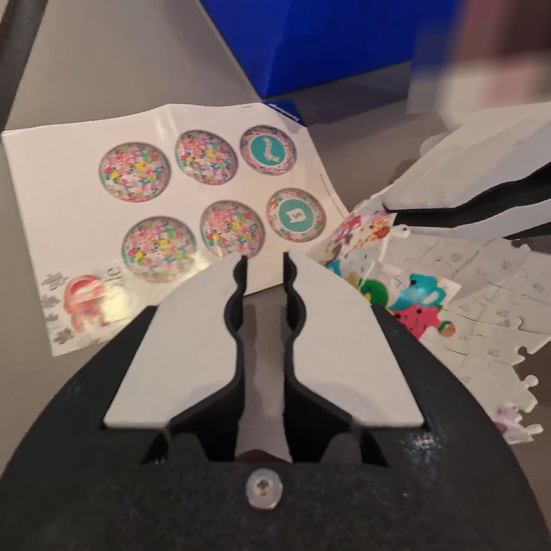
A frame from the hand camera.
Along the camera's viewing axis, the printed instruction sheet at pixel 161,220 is 0.201 meters out.
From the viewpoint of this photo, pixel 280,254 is 0.217 meters away.
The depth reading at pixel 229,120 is 0.238 meters.
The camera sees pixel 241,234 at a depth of 0.213 meters.
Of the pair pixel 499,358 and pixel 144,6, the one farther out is pixel 144,6.
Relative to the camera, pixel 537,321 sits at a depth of 0.171 meters.
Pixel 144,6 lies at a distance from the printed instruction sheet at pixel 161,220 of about 0.193 meters.
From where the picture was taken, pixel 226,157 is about 0.228 meters away.
